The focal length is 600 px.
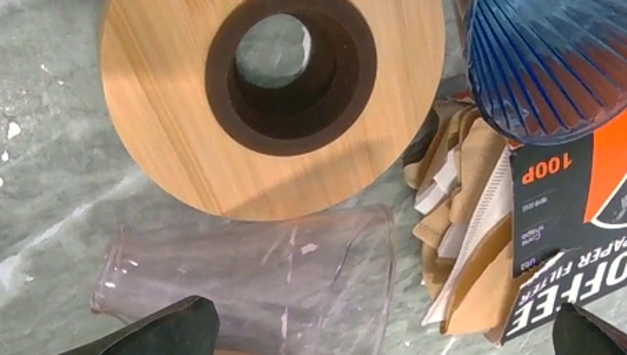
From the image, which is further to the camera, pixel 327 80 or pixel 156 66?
pixel 327 80

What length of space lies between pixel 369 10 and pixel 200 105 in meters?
0.065

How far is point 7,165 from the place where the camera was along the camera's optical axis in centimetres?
22.1

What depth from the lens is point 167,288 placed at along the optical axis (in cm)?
26.8

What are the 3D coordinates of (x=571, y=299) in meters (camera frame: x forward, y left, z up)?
(0.303, -0.140, -0.066)

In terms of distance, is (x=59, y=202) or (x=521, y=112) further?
(x=59, y=202)

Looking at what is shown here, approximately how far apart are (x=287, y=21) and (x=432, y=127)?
87 mm

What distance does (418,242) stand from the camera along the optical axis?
1.040ft

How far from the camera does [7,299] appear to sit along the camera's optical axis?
0.812ft

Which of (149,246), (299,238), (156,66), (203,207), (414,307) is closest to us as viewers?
(156,66)

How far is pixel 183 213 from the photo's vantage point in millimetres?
255

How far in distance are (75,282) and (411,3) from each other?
172mm

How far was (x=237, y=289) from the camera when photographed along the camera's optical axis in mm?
284

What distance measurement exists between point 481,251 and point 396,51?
102mm

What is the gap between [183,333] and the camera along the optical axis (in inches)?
5.22

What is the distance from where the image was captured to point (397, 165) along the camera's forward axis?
28.4cm

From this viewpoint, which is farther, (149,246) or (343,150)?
(149,246)

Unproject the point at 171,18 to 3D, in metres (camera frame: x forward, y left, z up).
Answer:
(0.189, 0.041, 0.046)

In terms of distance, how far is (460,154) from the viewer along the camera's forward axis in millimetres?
260

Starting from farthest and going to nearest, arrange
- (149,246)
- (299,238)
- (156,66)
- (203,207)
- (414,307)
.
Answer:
(414,307), (299,238), (149,246), (203,207), (156,66)

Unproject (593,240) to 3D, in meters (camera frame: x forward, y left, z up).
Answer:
(0.278, -0.139, -0.030)

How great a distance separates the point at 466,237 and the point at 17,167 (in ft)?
0.582

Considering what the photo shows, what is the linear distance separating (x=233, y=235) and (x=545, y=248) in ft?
0.468
